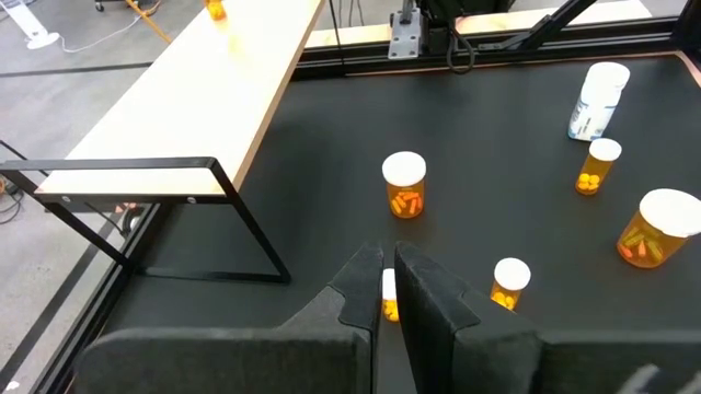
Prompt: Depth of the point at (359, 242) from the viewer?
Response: 41 centimeters

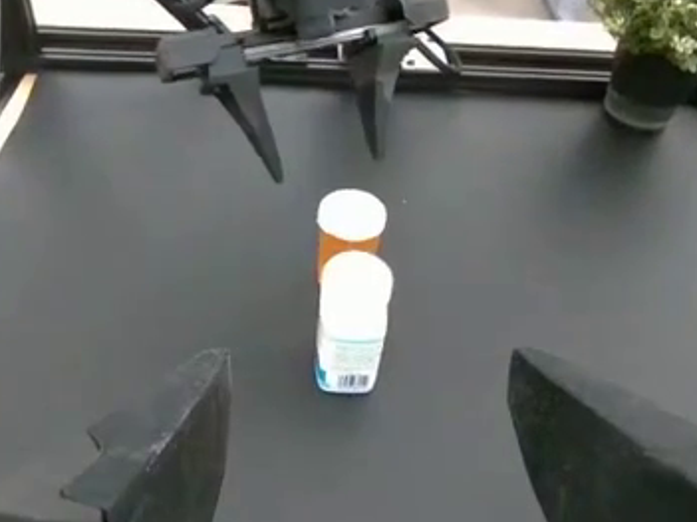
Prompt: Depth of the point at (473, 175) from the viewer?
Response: 59 centimeters

